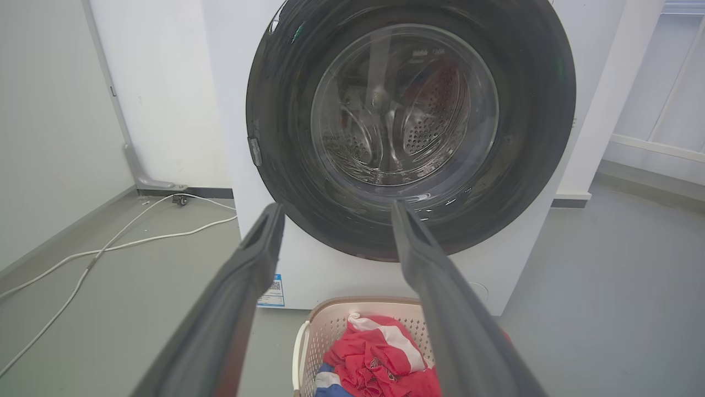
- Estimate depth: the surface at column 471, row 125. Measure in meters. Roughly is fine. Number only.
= 0.47
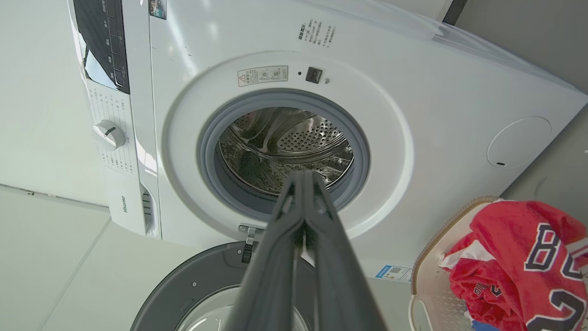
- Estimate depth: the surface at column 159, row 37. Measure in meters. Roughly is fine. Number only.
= 0.38
